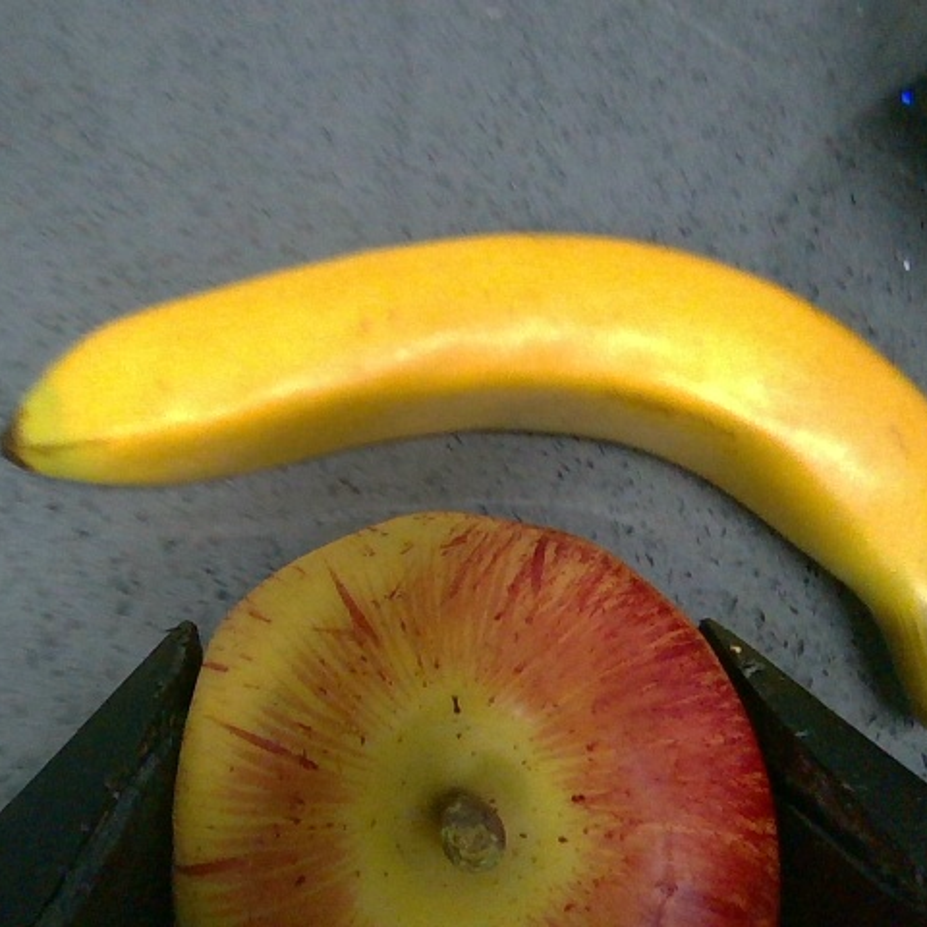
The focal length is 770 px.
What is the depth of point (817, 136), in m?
0.212
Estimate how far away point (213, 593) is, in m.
0.163
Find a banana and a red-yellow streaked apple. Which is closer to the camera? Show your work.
Banana: at (663, 352), depth ~ 14.3 cm
Red-yellow streaked apple: at (456, 723), depth ~ 7.2 cm
Compare the depths: 7.2 < 14.3
Closer to the camera: red-yellow streaked apple
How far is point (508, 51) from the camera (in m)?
0.232
